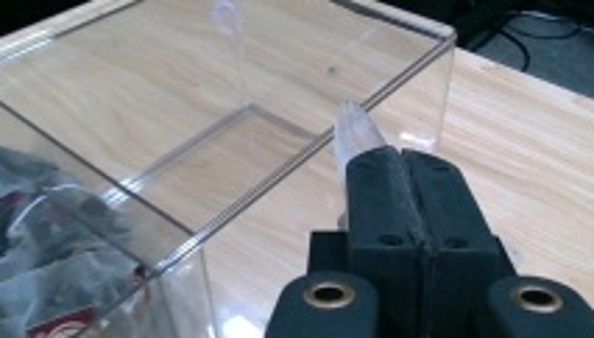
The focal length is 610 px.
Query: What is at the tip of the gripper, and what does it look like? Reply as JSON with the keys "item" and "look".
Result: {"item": "unclear, may be part of the fingertips", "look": "pale, translucent and pointed"}
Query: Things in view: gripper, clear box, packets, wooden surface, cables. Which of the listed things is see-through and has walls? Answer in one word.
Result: Box
Query: Which one is farther, camera-wise: the surface at column 26, row 146 or the surface at column 227, row 199?
Result: the surface at column 227, row 199
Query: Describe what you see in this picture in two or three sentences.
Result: A dark gripper points towards a clear plastic box on a light wooden surface. One part of the box, at the left, has shiny packets in it, while the larger part looks mostly empty. Some dark cables can be seen in the background at the top right.
Query: Report the depth value at the surface at column 542, row 99.
Result: around 43.7 centimeters
Query: How far do you reckon the box at column 179, row 1 is from the surface at column 361, row 305?
Result: around 30.7 centimeters
Query: What's the depth of the box at column 179, row 1 in this frame?
Result: around 34.9 centimeters
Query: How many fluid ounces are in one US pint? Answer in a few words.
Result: 16 US fluid ounces
